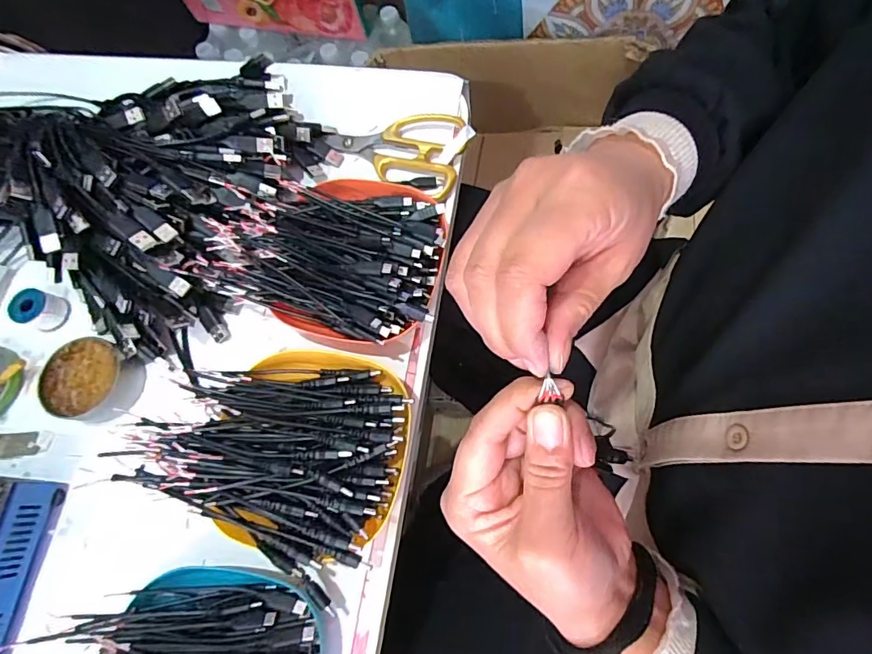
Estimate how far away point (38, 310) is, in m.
0.399
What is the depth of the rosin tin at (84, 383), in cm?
39.2
